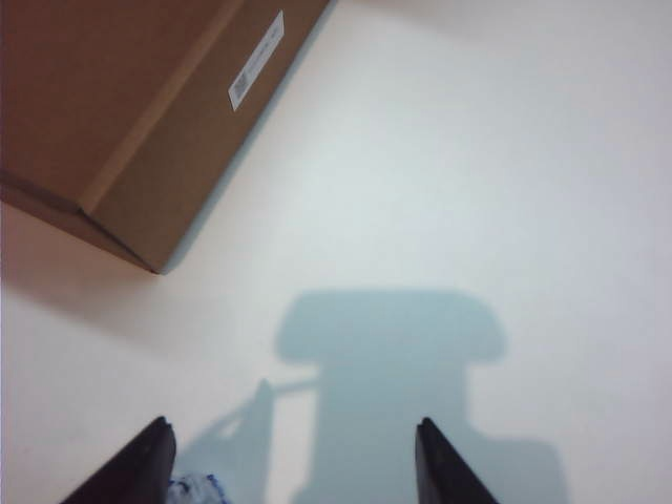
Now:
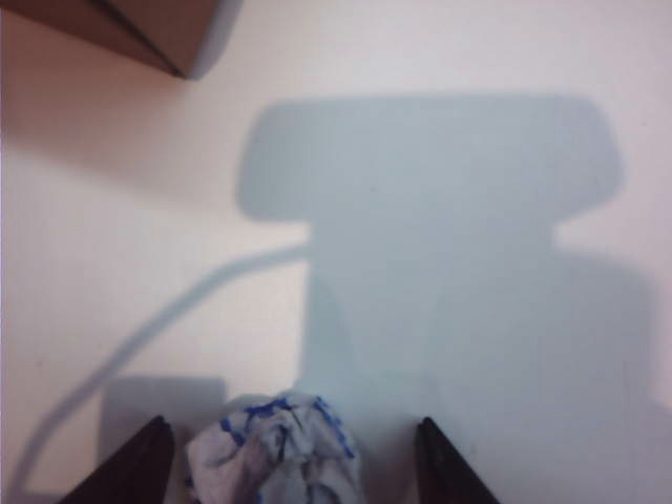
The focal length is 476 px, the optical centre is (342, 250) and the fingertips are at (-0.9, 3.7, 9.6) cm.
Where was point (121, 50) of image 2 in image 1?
[106, 249]
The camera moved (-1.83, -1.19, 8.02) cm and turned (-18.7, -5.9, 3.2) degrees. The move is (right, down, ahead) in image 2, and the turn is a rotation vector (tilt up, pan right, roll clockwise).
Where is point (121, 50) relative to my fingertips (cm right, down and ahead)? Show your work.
In image 1: (106, 249)
Lens distortion: small
Without the rotation = (106, 249) rotated by (18.7, 5.9, -3.2) degrees = (150, 104)
Disparity in y = 104 - 50 = 54 px
Pixels from centre = 104 - 250 = -146 px
Depth = (focal length × move down - pixels from centre × move ahead) / disparity = (476 × (-1.19) - (-146) × 8.02) / 54 = (-566.44 - (-1170.92)) / 54 = 604.48 / 54 = 11.2 cm
Right of the camera = (x - centre x) × depth / focal length = (121 - 342) × 11.2 / 476 = -5.2 cm
Down from the camera = (y - centre y) × depth / focal length = (50 - 250) × 11.2 / 476 = -4.7 cm
Offset = (right, down, depth) - fingertips = (-5.2, -4.7, 11.2) - (-0.9, 3.7, 9.6) = (-4.3, -8.4, 1.6) cm
Is that point where the fingertips would close? no
